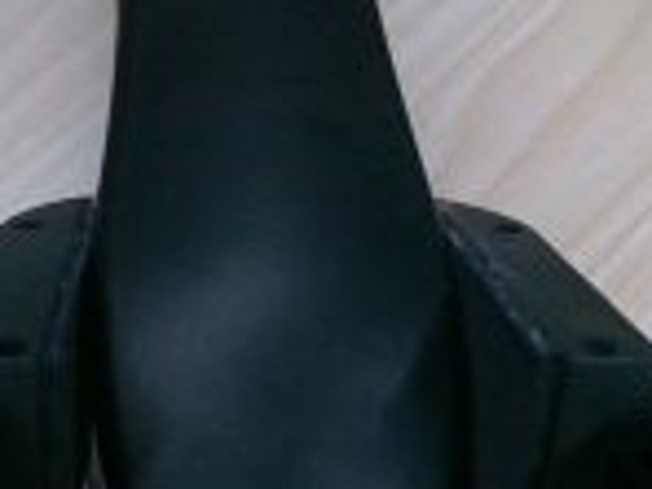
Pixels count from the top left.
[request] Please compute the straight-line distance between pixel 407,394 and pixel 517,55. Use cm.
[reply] About 15.2 cm.
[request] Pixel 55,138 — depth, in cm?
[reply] About 20.3 cm.
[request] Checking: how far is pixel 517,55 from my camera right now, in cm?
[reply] About 22.8 cm.
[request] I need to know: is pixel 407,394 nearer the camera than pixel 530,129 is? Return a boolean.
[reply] True
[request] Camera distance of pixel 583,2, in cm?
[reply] About 23.7 cm.
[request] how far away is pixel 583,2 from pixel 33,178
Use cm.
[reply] About 13.5 cm.
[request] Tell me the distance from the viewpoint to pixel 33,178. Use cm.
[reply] About 19.8 cm.
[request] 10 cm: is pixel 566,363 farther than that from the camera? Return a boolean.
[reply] False
